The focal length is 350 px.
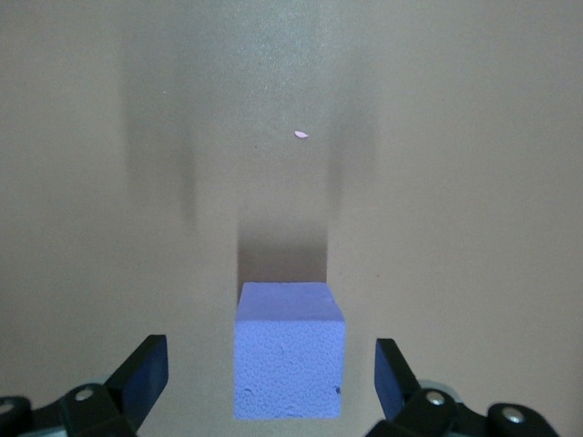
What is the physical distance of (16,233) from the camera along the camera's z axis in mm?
229

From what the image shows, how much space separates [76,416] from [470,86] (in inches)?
10.56

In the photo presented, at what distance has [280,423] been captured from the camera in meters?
0.263

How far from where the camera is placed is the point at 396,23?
0.227m

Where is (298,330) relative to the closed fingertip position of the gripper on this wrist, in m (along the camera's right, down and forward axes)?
(0.012, -0.005, 0.023)

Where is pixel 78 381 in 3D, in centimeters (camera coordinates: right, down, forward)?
(-15.2, 11.3, 24.7)

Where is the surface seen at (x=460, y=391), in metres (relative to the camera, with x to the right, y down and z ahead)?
(0.128, 0.130, 0.269)

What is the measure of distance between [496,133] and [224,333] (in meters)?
0.235

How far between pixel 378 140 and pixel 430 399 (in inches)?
6.75

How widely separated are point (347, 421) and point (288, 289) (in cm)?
12.0

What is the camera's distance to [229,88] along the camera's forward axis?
8.87 inches

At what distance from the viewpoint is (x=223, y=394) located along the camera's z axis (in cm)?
25.7

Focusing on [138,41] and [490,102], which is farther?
[490,102]

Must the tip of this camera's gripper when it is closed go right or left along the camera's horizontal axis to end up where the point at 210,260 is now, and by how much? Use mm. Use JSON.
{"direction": "left", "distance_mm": 47}

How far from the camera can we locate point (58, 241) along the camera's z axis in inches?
9.12

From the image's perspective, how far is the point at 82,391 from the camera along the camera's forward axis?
0.340ft

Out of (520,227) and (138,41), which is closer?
(138,41)

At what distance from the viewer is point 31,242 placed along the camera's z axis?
0.231 metres

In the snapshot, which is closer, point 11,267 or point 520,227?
point 11,267

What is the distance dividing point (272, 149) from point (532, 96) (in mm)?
182

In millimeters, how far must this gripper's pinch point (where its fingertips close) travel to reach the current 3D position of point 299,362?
32

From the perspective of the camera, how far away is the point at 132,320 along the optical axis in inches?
9.57

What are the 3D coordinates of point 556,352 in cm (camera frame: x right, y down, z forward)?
(20.2, 10.1, 27.0)

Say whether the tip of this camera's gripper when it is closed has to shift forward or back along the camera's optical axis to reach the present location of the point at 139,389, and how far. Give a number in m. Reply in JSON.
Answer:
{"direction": "back", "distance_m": 0.041}

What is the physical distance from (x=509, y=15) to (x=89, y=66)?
272 millimetres
